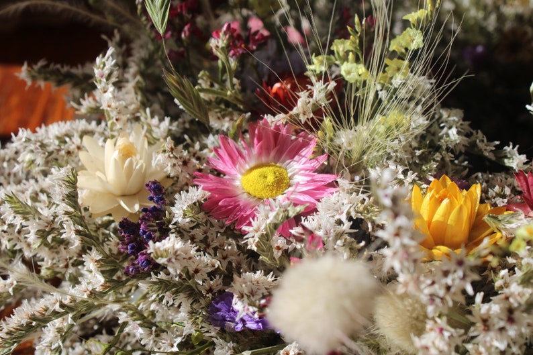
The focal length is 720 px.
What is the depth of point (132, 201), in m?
0.259
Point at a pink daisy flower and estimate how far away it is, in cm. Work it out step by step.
Location: (264, 174)
Opposite edges: (202, 187), (325, 159)
Size in the image = √((325 − 202)² + (187 − 159)²) = 126 px
Physical size ≈ 4.5 cm
Depth = focal length × physical size ÷ size in the image = 720 × 4.5 ÷ 126 = 25.7 cm
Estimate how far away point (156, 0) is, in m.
0.231
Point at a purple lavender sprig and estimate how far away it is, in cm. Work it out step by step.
Location: (144, 231)
Opposite edges: (130, 276), (160, 183)
Size in the image = √((160 − 130)² + (276 − 183)²) = 98 px
Physical size ≈ 3.2 cm
Depth = focal length × physical size ÷ size in the image = 720 × 3.2 ÷ 98 = 23.5 cm
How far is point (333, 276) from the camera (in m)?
0.181
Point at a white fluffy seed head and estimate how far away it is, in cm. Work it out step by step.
Location: (400, 319)
Opposite edges: (388, 290), (414, 353)
Size in the image = √((414 − 388)² + (353 − 290)²) = 68 px
Physical size ≈ 2.0 cm
Depth = focal length × physical size ÷ size in the image = 720 × 2.0 ÷ 68 = 21.2 cm
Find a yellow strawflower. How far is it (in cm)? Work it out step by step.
Location: (452, 218)
Opposite edges: (411, 201), (500, 237)
Size in the image = √((500 − 411)² + (237 − 201)²) = 96 px
Physical size ≈ 3.0 cm
Depth = focal length × physical size ÷ size in the image = 720 × 3.0 ÷ 96 = 22.5 cm
